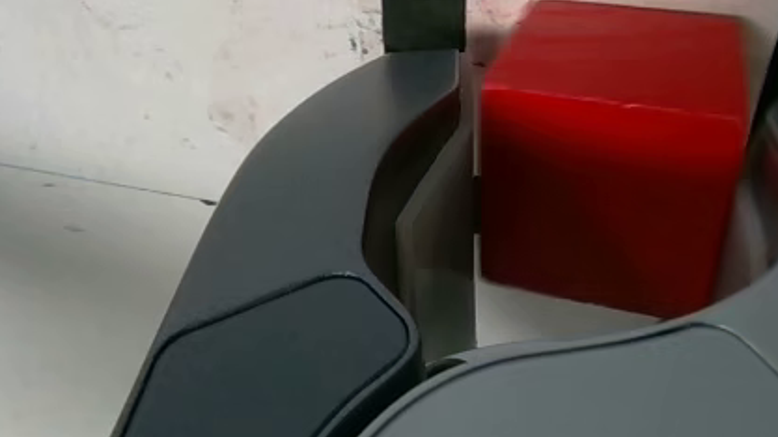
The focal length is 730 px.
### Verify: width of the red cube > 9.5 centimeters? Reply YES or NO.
NO

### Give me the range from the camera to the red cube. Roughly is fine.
11 centimeters

